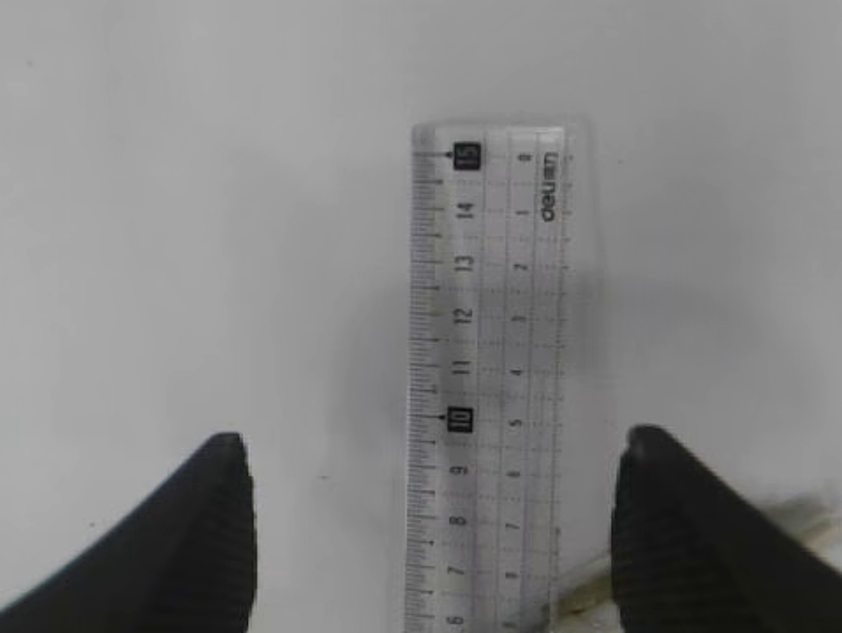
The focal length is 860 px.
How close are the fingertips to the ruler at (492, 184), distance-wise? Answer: About 5.8 cm from the ruler at (492, 184).
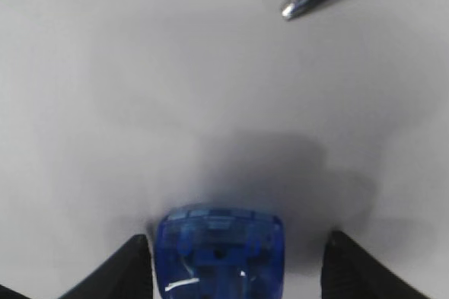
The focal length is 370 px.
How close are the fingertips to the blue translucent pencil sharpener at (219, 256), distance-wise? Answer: About 1.6 cm from the blue translucent pencil sharpener at (219, 256).
